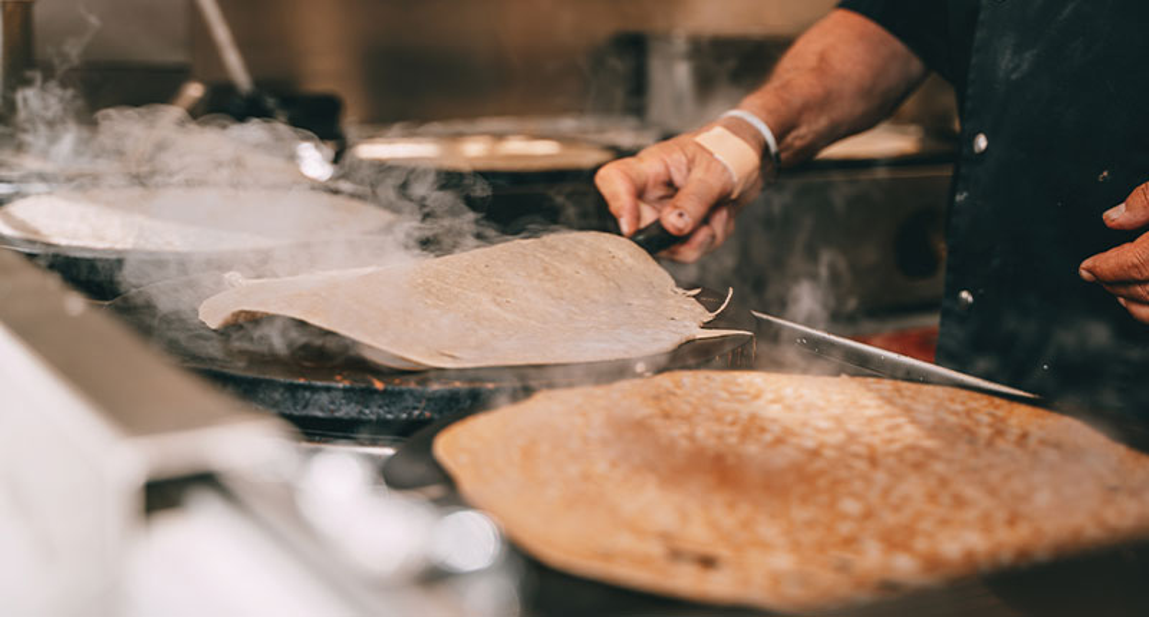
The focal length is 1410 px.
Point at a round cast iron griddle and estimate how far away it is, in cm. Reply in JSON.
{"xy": [361, 383], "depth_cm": 79.4}
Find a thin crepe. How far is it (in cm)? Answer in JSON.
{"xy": [489, 306], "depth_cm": 93.1}
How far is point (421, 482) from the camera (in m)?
0.68
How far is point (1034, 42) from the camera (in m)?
1.21
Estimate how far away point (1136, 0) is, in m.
1.13
